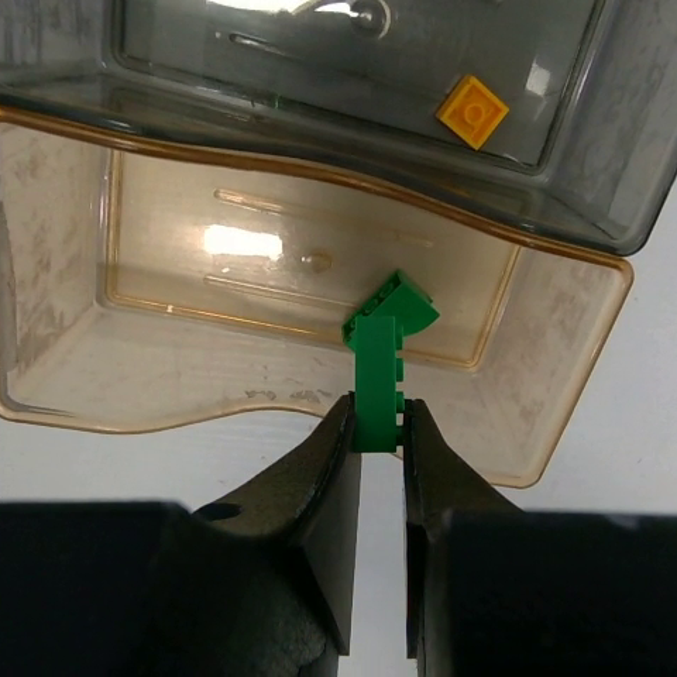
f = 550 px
the green lego at (378, 370) vs the tan tray at (69, 254) farther:
tan tray
farther of the grey tray at (662, 127) and the orange-yellow lego at (468, 112):
orange-yellow lego
grip width for the orange-yellow lego at (468, 112) (mm):
18
3D dist the green lego at (378, 370) to the grey tray at (662, 127) (mm):
96
